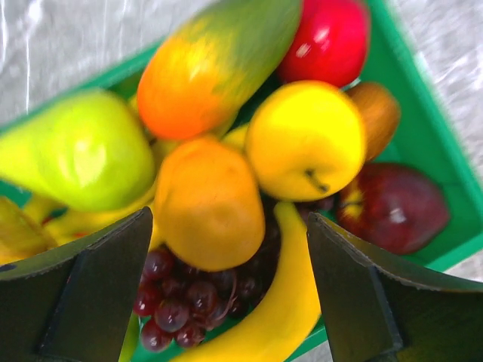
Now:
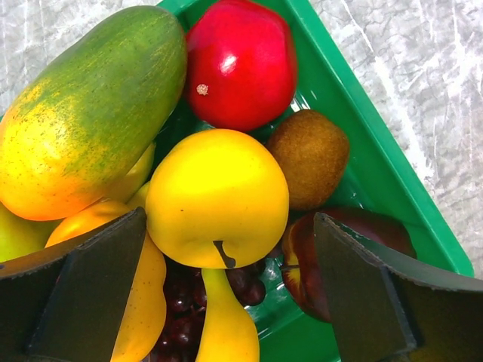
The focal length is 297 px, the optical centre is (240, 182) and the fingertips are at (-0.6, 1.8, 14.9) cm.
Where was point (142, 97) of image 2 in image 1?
[273, 42]
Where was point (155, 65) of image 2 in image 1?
[286, 20]
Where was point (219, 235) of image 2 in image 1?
[313, 164]
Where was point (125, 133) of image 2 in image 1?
[256, 70]
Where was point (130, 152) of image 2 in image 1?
[253, 87]
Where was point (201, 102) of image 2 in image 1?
[296, 63]
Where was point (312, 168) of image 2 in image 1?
[372, 127]
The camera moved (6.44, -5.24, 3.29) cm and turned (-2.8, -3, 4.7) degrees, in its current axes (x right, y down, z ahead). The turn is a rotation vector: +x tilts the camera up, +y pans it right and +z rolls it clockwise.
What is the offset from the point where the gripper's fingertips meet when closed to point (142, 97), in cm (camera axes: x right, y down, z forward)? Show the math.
Same point in image 1: (273, 42)
Lens distortion: small
With the camera's turn undone = (273, 42) rotated by (2.8, 3, -4.7) degrees = (277, 20)
Disparity in x = 277 - 142 = 135 px
Pixels from centre = 277 - 240 = 37 px
Depth = (focal length × move right - pixels from centre × move ahead) / disparity = (297 × 6.44 - 37 × 3.29) / 135 = (1912.68 - 121.73) / 135 = 1790.95 / 135 = 13.3 cm
Right of the camera = (x - centre x) × depth / focal length = (142 - 240) × 13.3 / 297 = -4.4 cm
Down from the camera = (y - centre y) × depth / focal length = (97 - 182) × 13.3 / 297 = -3.8 cm
From the fingertips = (right, down, depth) - fingertips = (-4.4, -3.8, 13.3) - (-0.6, 1.8, 14.9) = (-3.8, -5.6, -1.6) cm
Between the fingers? no
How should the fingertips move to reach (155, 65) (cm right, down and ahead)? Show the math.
Same point in image 1: (286, 20)
Lens distortion: small
With the camera's turn undone = (286, 20) rotated by (2.8, 3, -4.7) degrees = (289, -5)
Disparity in x = 289 - 155 = 134 px
Pixels from centre = 289 - 240 = 49 px
Depth = (focal length × move right - pixels from centre × move ahead) / disparity = (297 × 6.44 - 49 × 3.29) / 134 = (1912.68 - 161.21) / 134 = 1751.47 / 134 = 13.1 cm
Right of the camera = (x - centre x) × depth / focal length = (155 - 240) × 13.1 / 297 = -3.7 cm
Down from the camera = (y - centre y) × depth / focal length = (65 - 182) × 13.1 / 297 = -5.2 cm
From the fingertips = (right, down, depth) - fingertips = (-3.7, -5.2, 13.1) - (-0.6, 1.8, 14.9) = (-3.1, -7.0, -1.8) cm
Between the fingers? no
